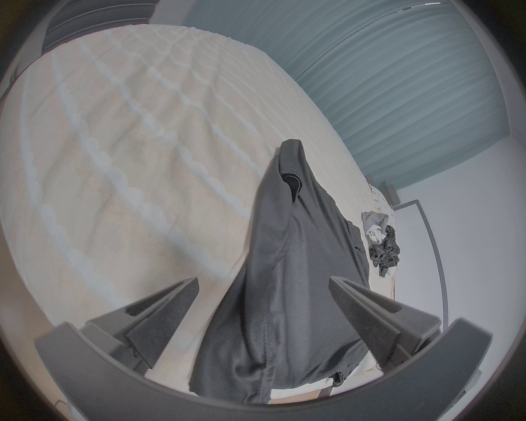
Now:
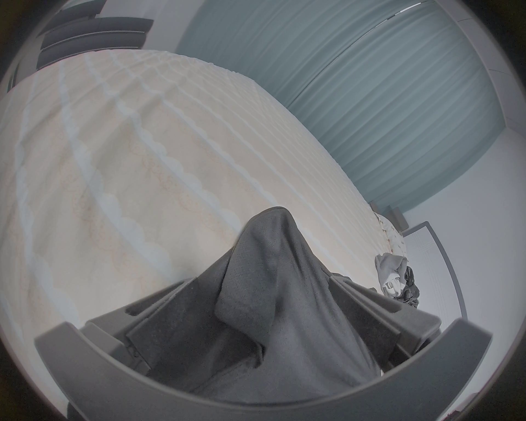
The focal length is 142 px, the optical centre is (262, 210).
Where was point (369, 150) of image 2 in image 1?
[369, 127]
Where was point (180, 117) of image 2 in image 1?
[233, 89]
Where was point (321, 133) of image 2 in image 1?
[326, 106]
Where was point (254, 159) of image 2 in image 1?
[278, 122]
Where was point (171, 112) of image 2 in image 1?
[227, 85]
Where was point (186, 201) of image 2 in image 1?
[252, 136]
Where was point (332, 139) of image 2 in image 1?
[335, 113]
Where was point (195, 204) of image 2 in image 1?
[256, 139]
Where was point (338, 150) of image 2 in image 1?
[341, 123]
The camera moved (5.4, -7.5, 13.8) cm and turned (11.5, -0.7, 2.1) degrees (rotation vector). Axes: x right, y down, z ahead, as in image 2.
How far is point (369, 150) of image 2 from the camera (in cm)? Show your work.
In image 1: (369, 127)
Lens distortion: too large to triangulate
Estimated depth ≈ 108.2 cm
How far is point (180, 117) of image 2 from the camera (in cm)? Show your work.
In image 1: (233, 89)
Lens distortion: too large to triangulate
Estimated depth ≈ 17.6 cm
